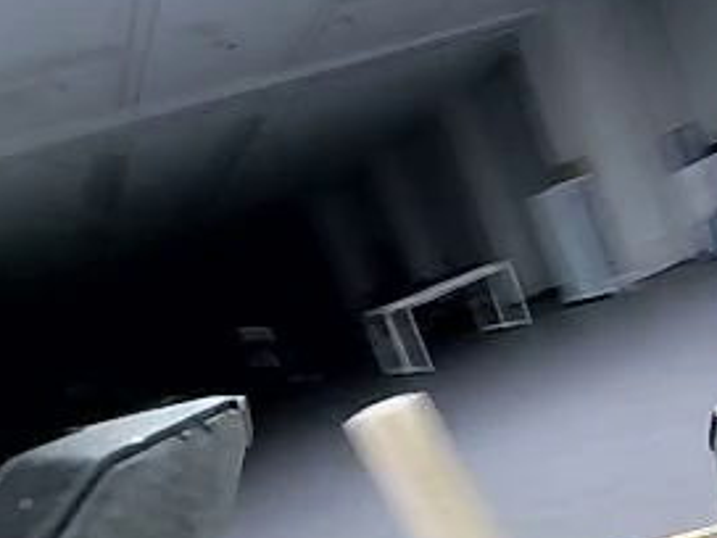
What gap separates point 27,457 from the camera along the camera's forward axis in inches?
3.04

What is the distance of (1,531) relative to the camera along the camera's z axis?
6.6 centimetres

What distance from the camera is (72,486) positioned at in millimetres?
70

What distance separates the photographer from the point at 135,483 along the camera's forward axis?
0.075 m
